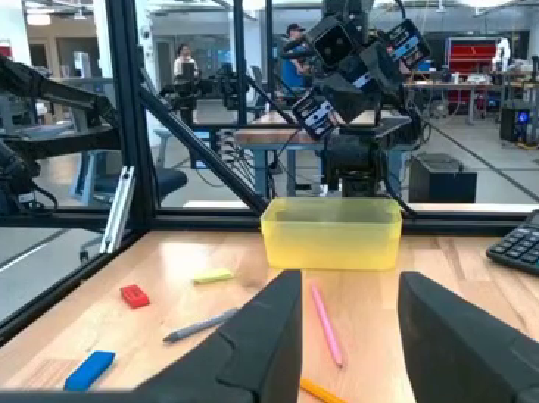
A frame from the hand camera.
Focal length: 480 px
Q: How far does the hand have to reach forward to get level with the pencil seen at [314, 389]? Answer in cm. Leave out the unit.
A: 21.2
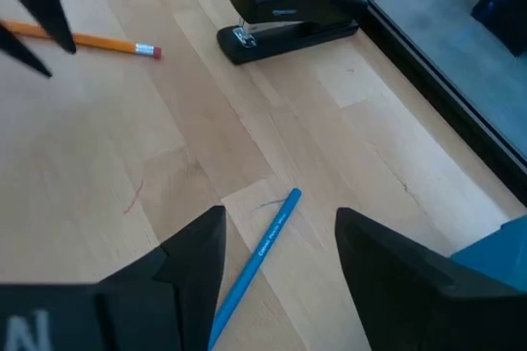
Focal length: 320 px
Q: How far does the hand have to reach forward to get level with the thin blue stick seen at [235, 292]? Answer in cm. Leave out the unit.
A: 4.9
